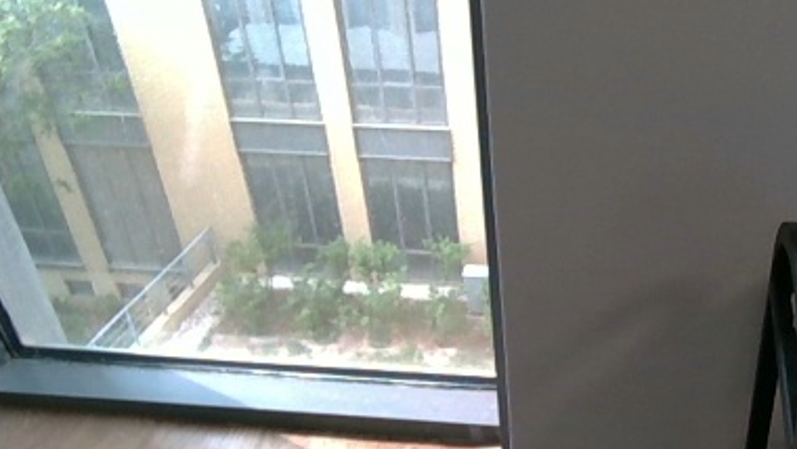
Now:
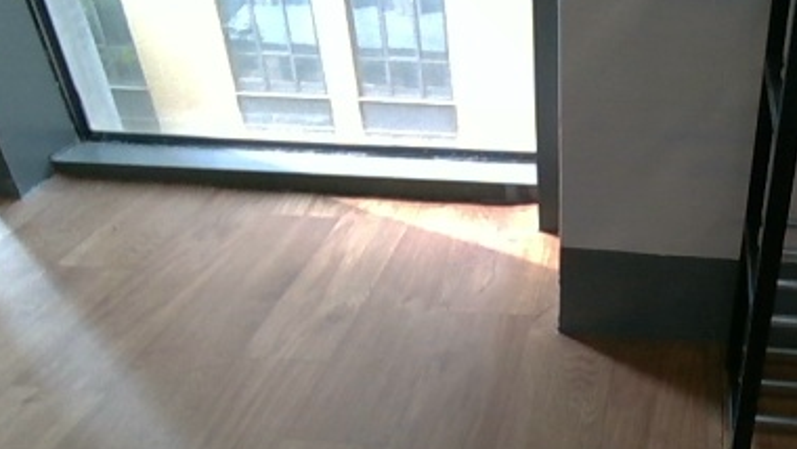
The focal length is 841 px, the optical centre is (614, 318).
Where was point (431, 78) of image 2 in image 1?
[424, 102]
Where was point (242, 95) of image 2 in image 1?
[234, 121]
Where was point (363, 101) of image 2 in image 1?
[357, 127]
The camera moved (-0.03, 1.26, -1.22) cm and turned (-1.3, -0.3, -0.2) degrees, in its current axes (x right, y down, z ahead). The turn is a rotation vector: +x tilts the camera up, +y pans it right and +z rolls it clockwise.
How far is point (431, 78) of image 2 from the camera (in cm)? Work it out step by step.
Same point in image 1: (424, 102)
Lens distortion: small
Without the rotation = (424, 102) rotated by (1.3, 0.3, 0.2) degrees = (428, 81)
Shift in x = 428 − 431 = -3 px, too small to triangulate
Depth ≈ 142.5 cm
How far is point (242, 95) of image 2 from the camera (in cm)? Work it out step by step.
Same point in image 1: (234, 121)
Lens distortion: small
Without the rotation = (234, 121) rotated by (1.3, 0.3, 0.2) degrees = (238, 100)
Shift in y = 100 − 95 = 5 px, too small to triangulate
Depth ≈ 146.6 cm
